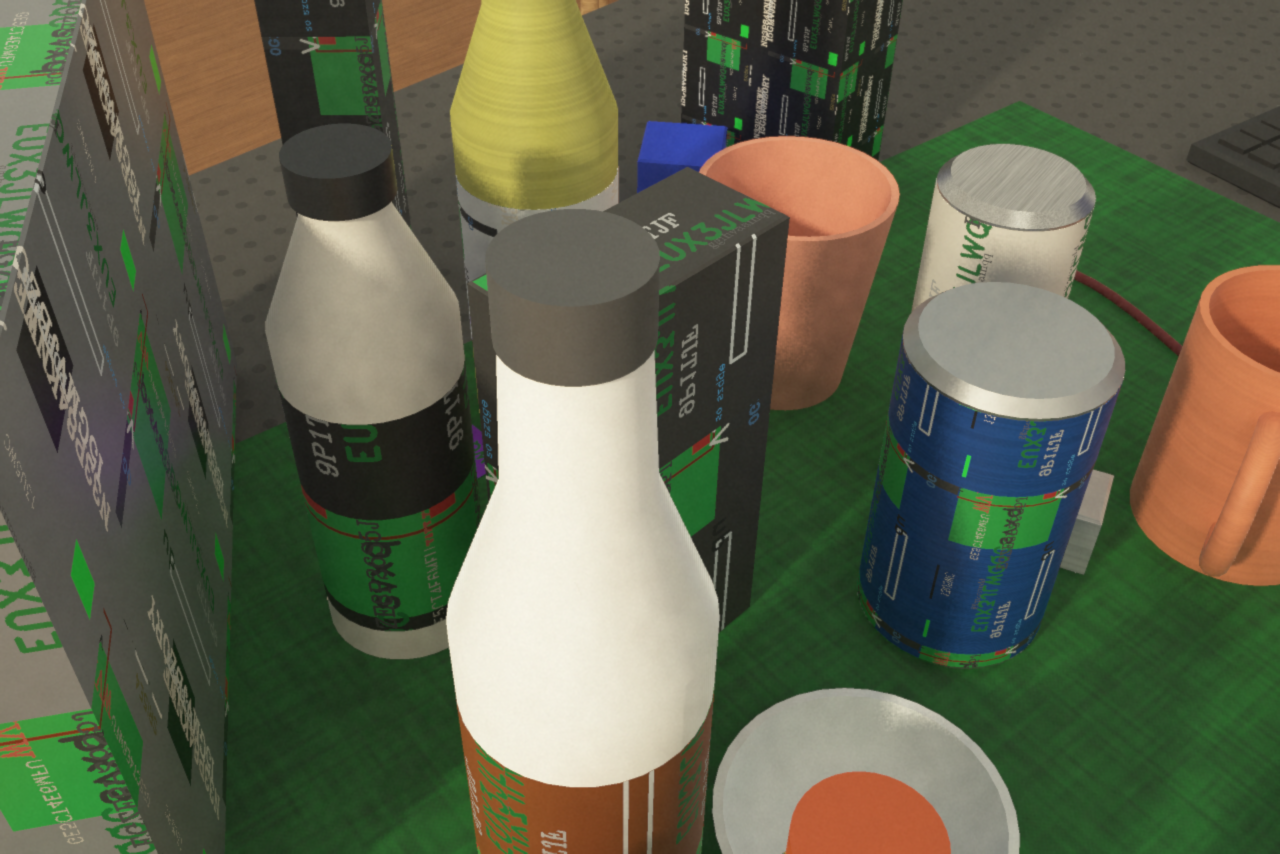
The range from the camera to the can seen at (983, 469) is three hundred seventy-five millimetres.
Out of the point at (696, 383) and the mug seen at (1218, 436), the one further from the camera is the mug seen at (1218, 436).
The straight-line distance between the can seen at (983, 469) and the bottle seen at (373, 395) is one hundred eighty millimetres.
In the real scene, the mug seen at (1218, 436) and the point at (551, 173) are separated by two hundred fifty millimetres, point to point.
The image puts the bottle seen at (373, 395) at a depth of three hundred sixty-two millimetres.
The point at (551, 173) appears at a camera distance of four hundred thirty-seven millimetres.
